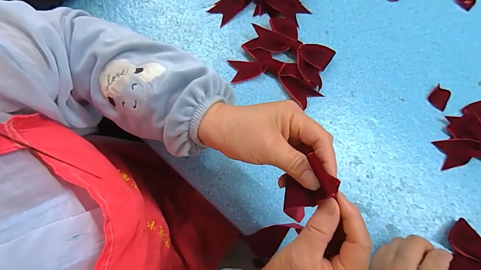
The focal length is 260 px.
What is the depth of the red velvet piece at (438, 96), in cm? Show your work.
Endpoints: (447, 89), (436, 109)
Real size ≈ 3.5 cm
Apparent size = √((447 - 436)² + (109 - 89)²) = 23 px
Depth = focal length · real size / apparent size = 260 · 3.5 / 23 = 39.6 cm
